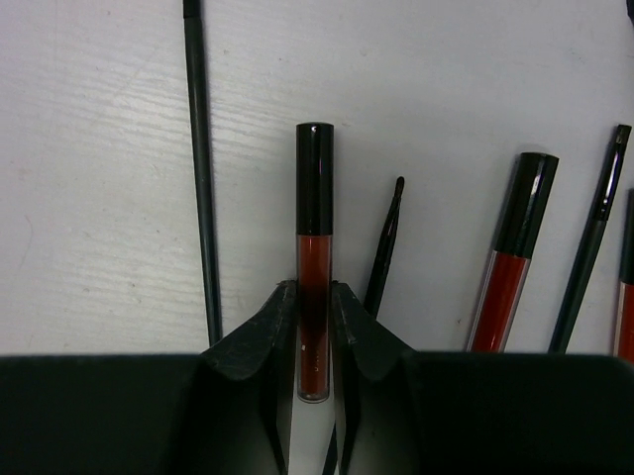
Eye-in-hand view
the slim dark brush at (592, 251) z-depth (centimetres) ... 15.3
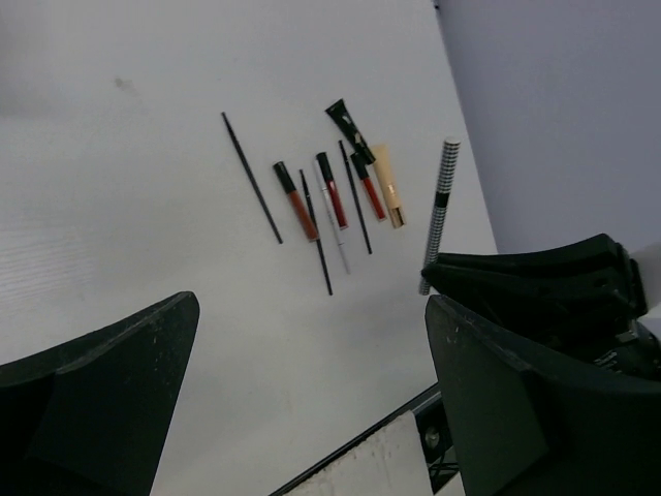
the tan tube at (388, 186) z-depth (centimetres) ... 58.9
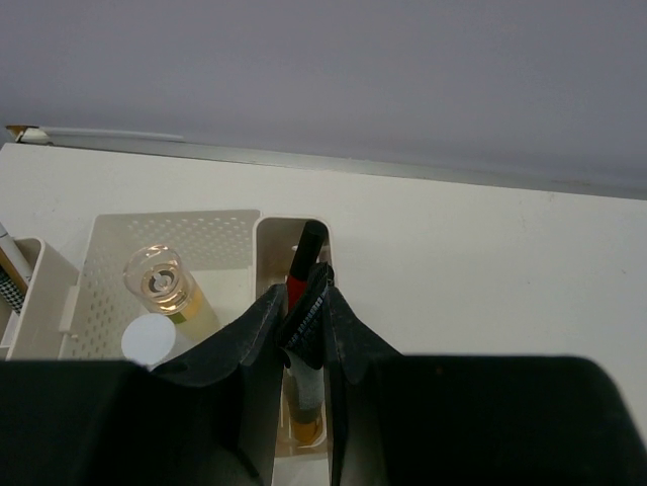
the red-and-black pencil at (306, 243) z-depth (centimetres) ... 21.7
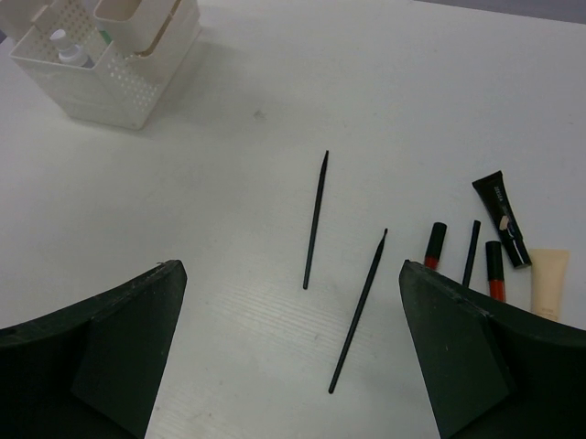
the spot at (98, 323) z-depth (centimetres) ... 8.6
